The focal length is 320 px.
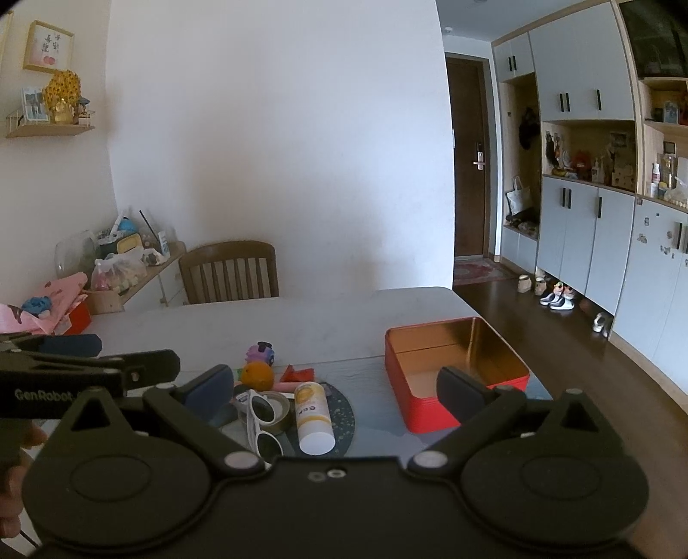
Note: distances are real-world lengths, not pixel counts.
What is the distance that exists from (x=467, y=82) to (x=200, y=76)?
2540mm

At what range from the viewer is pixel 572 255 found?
6.069 feet

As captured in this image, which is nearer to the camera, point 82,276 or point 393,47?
point 82,276

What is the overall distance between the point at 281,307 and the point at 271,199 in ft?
2.350

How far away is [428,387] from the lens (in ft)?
1.598

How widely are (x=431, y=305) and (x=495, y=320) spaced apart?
5.174 ft

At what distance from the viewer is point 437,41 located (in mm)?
1052

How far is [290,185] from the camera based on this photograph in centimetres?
129.3

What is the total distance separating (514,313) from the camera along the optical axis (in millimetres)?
2066

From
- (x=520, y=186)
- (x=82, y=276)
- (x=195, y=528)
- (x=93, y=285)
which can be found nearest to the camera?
(x=195, y=528)

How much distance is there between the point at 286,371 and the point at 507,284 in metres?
2.551

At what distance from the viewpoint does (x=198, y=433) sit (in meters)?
0.065

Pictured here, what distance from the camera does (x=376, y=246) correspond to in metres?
1.430

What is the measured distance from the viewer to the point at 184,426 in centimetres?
6.6

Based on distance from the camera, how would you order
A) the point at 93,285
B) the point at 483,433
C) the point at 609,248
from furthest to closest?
the point at 609,248, the point at 93,285, the point at 483,433

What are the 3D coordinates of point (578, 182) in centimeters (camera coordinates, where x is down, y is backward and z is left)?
(-77.4, -164.9, -167.4)

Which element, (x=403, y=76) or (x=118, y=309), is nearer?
(x=118, y=309)

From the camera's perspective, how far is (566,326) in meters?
1.805

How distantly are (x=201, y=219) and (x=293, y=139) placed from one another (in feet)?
1.742

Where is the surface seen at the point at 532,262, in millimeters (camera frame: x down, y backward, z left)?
(-284, -2398, -1703)

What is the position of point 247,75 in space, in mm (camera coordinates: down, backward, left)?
(-921, -1077, 371)

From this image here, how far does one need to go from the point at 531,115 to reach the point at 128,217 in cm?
324.7

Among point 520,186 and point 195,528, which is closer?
point 195,528
